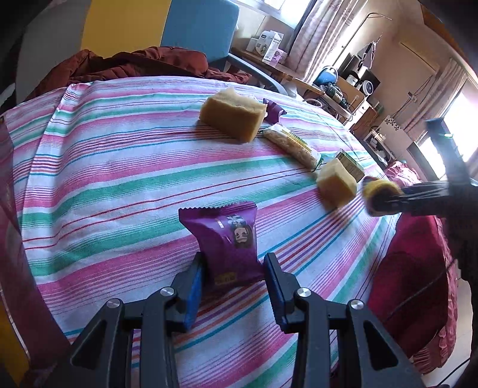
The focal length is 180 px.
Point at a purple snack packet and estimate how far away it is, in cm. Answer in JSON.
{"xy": [224, 232], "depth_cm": 10.3}
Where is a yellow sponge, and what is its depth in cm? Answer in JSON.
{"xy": [236, 115], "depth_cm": 20.7}
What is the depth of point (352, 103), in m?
1.474
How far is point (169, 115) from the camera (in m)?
0.215
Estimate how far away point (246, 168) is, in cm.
20.8
